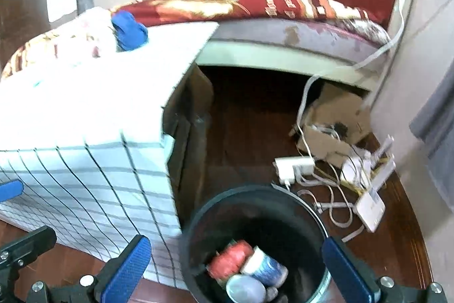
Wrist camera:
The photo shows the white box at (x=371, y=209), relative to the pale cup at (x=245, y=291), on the right.
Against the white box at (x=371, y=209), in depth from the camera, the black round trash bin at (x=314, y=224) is closer.
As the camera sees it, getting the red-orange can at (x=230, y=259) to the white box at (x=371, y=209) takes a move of 46.9cm to the right, 6.3cm up and 17.8cm forward.
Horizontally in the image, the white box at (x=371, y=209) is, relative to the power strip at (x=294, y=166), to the right.
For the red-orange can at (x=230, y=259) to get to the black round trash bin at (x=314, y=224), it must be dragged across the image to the right.
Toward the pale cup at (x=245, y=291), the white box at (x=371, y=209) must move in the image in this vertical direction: down.
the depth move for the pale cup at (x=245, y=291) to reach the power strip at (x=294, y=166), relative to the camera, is farther
